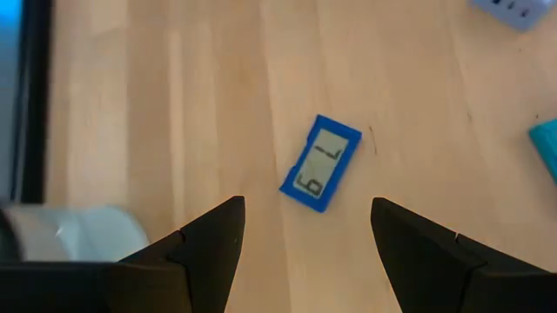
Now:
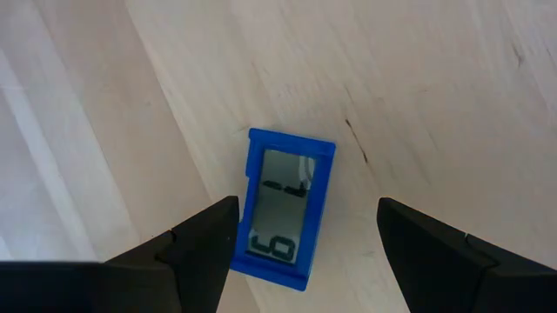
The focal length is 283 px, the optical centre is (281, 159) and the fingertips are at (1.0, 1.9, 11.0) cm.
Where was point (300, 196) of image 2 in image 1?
[334, 159]
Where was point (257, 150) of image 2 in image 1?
[316, 127]
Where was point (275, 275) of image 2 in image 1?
[306, 201]
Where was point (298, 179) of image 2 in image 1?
[335, 149]
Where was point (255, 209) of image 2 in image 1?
[305, 159]
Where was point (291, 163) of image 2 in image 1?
[334, 140]
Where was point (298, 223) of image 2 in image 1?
[328, 174]
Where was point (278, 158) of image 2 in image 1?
[327, 135]
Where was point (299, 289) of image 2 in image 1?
[320, 211]
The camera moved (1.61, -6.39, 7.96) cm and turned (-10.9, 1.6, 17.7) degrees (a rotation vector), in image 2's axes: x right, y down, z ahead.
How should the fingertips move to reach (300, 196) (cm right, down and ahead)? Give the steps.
In image 1: (334, 159)
Lens distortion: small
Corrected for the turn = (334, 159) rotated by (10.9, -1.6, -17.7) degrees = (316, 90)
Disparity in y = 90 - 196 = -106 px
Pixels from centre = 90 - 159 = -69 px
Depth = (focal length · move down - pixels from centre · move ahead) / disparity = (283 · (-6.39) - (-69) · 7.96) / (-106) = (-1808.37 - (-549.24)) / (-106) = -1259.13 / (-106) = 11.9 cm
Right of the camera = (x - centre x) · depth / focal length = (300 - 281) · 11.9 / 283 = 0.8 cm
Down from the camera = (y - centre y) · depth / focal length = (196 - 159) · 11.9 / 283 = 1.6 cm
Offset = (right, down, depth) - fingertips = (0.8, 1.6, 11.9) - (1.0, 1.9, 11.0) = (-0.2, -0.3, 0.9) cm
Between the fingers? maybe
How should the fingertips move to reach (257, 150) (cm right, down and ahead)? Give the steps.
In image 1: (316, 127)
Lens distortion: small
Corrected for the turn = (316, 127) rotated by (10.9, -1.6, -17.7) degrees = (289, 63)
Disparity in y = 63 - 150 = -87 px
Pixels from centre = 63 - 159 = -96 px
Depth = (focal length · move down - pixels from centre · move ahead) / disparity = (283 · (-6.39) - (-96) · 7.96) / (-87) = (-1808.37 - (-764.16)) / (-87) = -1044.21 / (-87) = 12.0 cm
Right of the camera = (x - centre x) · depth / focal length = (257 - 281) · 12.0 / 283 = -1.0 cm
Down from the camera = (y - centre y) · depth / focal length = (150 - 159) · 12.0 / 283 = -0.4 cm
Offset = (right, down, depth) - fingertips = (-1.0, -0.4, 12.0) - (1.0, 1.9, 11.0) = (-2.0, -2.3, 1.0) cm
Between the fingers? no
